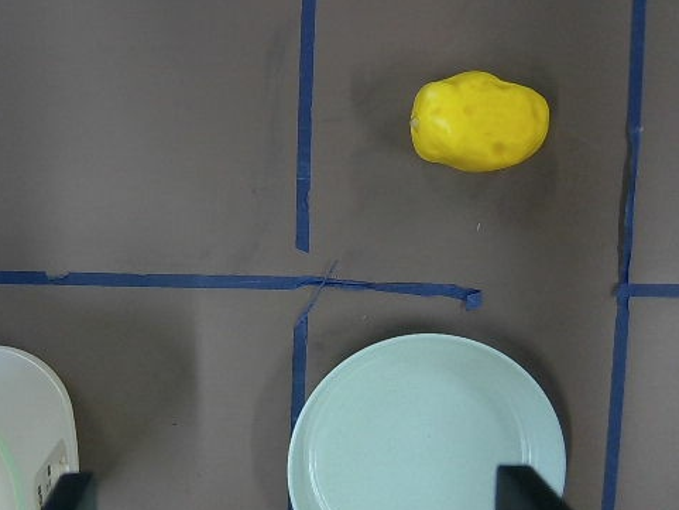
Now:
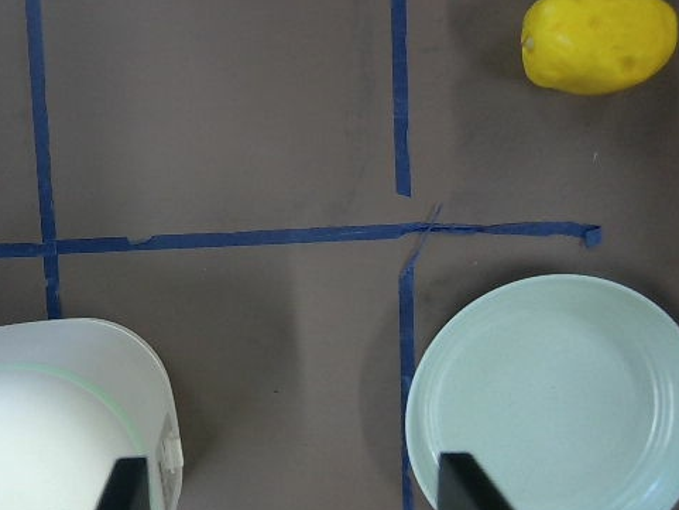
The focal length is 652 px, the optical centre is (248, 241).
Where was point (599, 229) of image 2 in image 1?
[479, 293]
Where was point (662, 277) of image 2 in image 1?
[535, 341]
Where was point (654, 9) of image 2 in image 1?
[525, 101]
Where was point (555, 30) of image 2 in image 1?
[435, 114]
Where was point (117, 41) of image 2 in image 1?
[48, 92]
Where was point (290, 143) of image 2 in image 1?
[200, 196]
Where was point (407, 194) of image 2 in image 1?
[305, 249]
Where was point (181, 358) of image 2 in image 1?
[88, 387]
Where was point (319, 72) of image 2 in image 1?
[231, 134]
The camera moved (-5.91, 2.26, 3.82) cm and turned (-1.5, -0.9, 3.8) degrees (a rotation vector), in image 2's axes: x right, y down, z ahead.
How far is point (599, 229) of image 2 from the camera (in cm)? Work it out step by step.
Match in image 1: (479, 293)
Lens distortion: small
Without the rotation = (479, 293) rotated by (1.5, 0.9, -3.8) degrees = (493, 260)
Parallax in x = 493 - 599 = -106 px
Pixels from centre = 493 - 248 = 245 px
Depth = (focal length × move right - pixels from centre × move ahead) / parallax = (652 × (-5.91) - 245 × 3.82) / (-106) = (-3853.32 - 935.9) / (-106) = -4789.22 / (-106) = 45.2 cm
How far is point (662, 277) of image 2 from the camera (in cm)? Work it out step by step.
Match in image 1: (535, 341)
Lens distortion: small
Without the rotation = (535, 341) rotated by (1.5, 0.9, -3.8) degrees = (552, 305)
Parallax in x = 552 - 662 = -110 px
Pixels from centre = 552 - 248 = 304 px
Depth = (focal length × move right - pixels from centre × move ahead) / parallax = (652 × (-5.91) - 304 × 3.82) / (-110) = (-3853.32 - 1161.28) / (-110) = -5014.6 / (-110) = 45.6 cm
